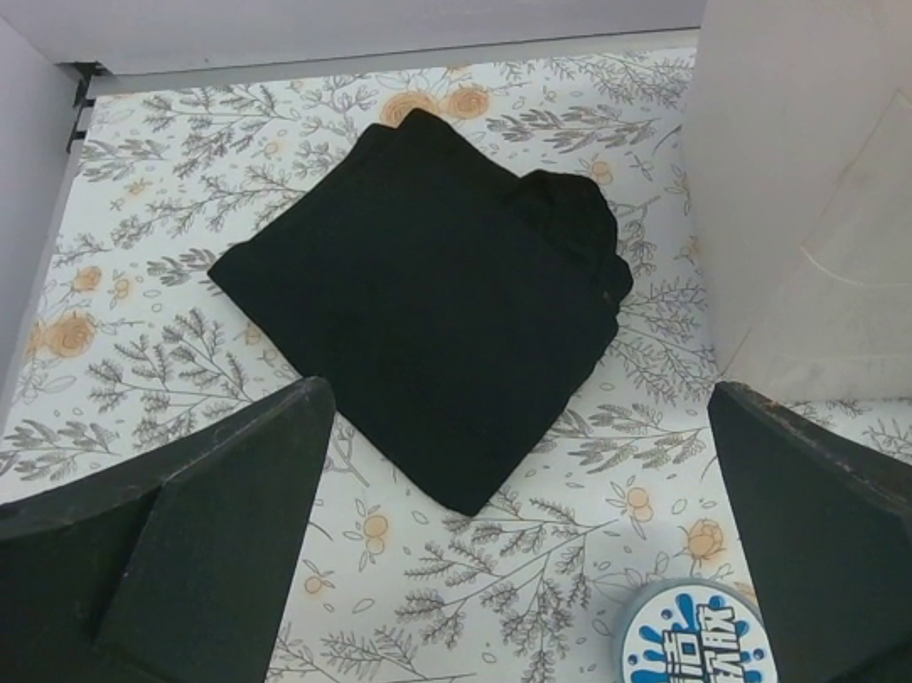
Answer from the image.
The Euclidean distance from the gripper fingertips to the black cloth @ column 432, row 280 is 237 mm.
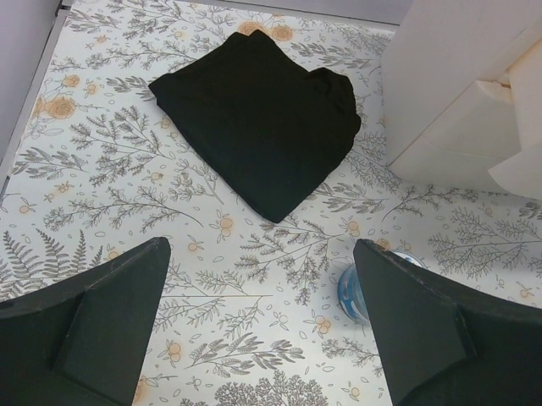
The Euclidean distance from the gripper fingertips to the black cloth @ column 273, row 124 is 252 mm.
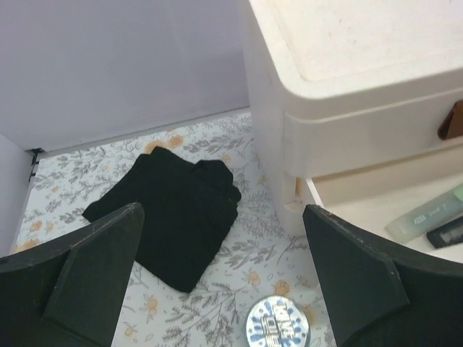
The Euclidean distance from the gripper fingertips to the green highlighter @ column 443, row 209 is 256 mm.
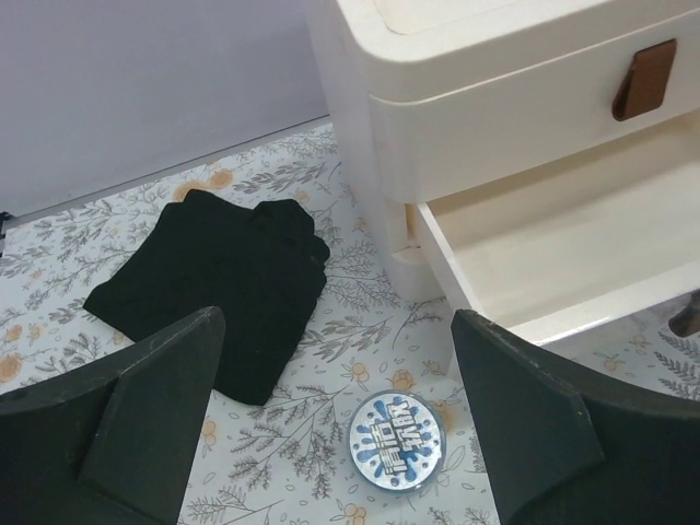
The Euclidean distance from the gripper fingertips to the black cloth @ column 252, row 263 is 268 mm.
